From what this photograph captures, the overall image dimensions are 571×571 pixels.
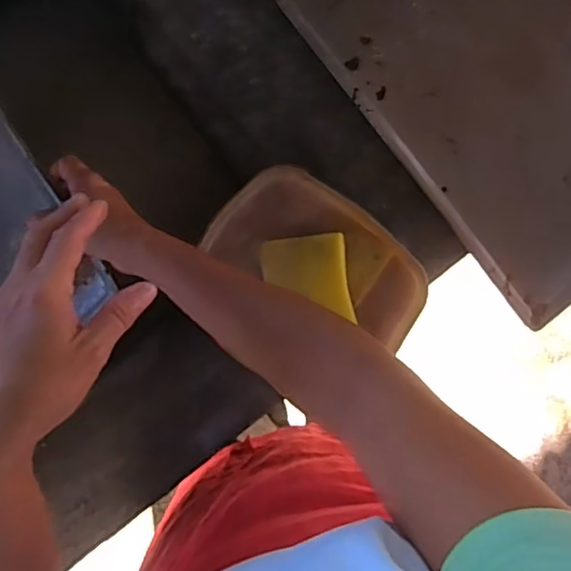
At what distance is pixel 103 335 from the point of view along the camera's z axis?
33.3 cm

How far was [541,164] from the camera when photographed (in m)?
0.593

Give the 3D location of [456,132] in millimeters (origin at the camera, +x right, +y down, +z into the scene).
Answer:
(182, -162, 587)

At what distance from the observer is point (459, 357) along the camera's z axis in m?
1.334

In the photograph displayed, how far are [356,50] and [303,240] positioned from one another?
0.223 meters

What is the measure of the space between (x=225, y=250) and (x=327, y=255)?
96 millimetres

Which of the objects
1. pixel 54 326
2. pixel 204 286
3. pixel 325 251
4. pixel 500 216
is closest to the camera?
pixel 54 326

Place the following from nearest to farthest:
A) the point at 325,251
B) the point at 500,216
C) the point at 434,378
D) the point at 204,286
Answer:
the point at 204,286 → the point at 325,251 → the point at 500,216 → the point at 434,378

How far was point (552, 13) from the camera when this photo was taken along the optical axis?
59.3 centimetres

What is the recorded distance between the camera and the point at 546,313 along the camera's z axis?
1.880 feet

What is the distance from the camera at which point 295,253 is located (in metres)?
0.546

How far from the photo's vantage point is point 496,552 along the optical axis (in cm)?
23.6

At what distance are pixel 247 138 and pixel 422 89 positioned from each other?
7.70 inches

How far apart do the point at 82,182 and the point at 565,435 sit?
1248 millimetres

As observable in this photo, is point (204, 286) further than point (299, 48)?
No

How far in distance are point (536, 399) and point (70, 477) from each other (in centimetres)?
106.9

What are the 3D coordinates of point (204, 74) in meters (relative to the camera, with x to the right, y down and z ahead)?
(-0.086, -0.227, 0.615)

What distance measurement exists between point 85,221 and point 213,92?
31.3cm

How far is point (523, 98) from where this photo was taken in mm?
586

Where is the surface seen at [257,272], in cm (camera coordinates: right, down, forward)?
(-2.5, -1.4, 56.3)

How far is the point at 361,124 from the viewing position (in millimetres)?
591

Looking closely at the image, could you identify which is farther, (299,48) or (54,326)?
(299,48)

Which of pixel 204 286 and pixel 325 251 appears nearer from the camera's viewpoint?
pixel 204 286
